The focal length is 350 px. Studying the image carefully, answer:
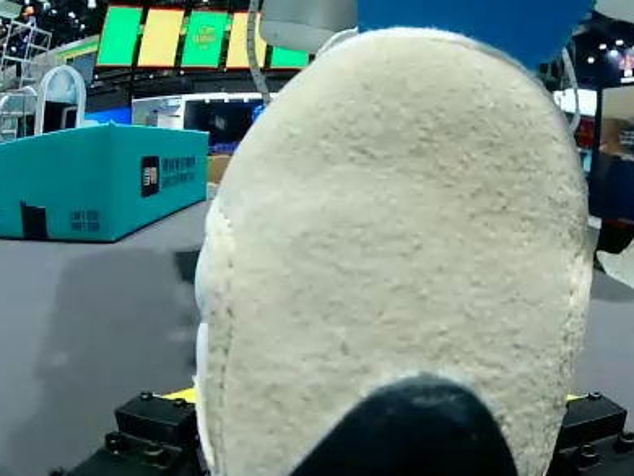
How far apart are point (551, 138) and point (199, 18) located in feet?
18.147

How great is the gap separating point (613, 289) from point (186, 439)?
0.396 meters

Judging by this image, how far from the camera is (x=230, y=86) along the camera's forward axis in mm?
4448

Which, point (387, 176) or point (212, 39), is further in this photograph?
point (212, 39)

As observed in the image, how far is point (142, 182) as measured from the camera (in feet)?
1.416

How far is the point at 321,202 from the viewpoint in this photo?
5.1 cm

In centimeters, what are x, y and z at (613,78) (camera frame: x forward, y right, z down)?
(233.1, 300.2, -181.0)

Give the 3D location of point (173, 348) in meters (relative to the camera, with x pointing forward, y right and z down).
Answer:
(0.176, -0.084, 0.060)

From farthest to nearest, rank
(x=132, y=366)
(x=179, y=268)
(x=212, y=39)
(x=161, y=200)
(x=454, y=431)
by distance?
(x=212, y=39), (x=161, y=200), (x=179, y=268), (x=132, y=366), (x=454, y=431)

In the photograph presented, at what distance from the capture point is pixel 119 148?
0.361m

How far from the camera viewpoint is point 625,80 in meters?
2.159

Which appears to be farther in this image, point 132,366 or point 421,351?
point 132,366

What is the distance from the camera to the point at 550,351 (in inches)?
1.68

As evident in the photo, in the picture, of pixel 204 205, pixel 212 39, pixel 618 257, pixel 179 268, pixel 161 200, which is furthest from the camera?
pixel 212 39

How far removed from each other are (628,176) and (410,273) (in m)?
4.031

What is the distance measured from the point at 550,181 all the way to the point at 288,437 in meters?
0.058

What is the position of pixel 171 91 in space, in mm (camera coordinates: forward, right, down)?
(4390, -2201, -2103)

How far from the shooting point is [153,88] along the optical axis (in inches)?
171.44

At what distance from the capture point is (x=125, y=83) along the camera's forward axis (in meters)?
4.288

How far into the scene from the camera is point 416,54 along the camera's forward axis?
4.8cm

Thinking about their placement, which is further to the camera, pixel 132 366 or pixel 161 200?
pixel 161 200

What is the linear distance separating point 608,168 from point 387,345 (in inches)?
167.60

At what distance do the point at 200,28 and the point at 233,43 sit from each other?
603mm
